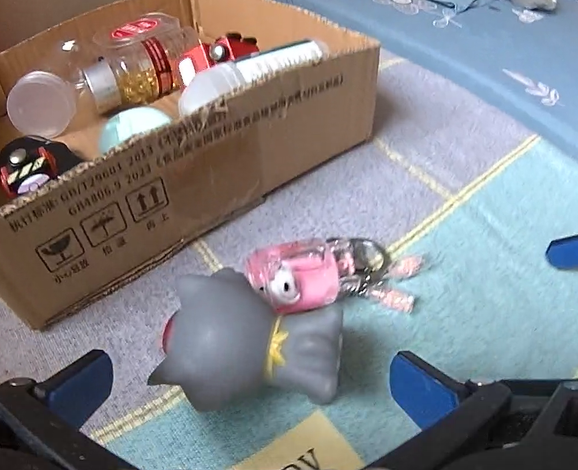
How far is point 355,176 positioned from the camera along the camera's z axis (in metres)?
0.28

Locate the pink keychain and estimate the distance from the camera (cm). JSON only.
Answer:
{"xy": [296, 272], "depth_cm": 19.5}

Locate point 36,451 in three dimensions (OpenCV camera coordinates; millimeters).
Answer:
(-47, 41, 64)

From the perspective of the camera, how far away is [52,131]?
27.8cm

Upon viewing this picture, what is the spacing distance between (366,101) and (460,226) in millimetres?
97

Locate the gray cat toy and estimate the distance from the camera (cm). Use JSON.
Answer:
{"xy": [250, 338], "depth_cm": 15.9}

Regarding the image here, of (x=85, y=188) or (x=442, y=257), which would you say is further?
(x=442, y=257)

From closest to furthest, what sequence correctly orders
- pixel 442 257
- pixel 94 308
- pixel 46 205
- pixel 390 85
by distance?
pixel 46 205, pixel 94 308, pixel 442 257, pixel 390 85

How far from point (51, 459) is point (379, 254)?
19.1 cm

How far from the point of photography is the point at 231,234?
242 millimetres

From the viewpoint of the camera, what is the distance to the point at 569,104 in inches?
22.54

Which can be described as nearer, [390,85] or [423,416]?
[423,416]

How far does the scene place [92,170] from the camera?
16.4cm

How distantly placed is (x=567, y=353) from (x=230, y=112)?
21.5cm

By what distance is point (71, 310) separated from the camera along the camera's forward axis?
0.20 metres

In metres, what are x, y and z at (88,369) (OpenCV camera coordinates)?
(-0.059, 0.040, 0.113)

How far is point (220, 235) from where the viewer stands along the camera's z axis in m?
0.24

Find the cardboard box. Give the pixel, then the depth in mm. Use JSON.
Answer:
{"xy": [164, 187], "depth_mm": 198}

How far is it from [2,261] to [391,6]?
0.89m

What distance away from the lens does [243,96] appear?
0.645 ft
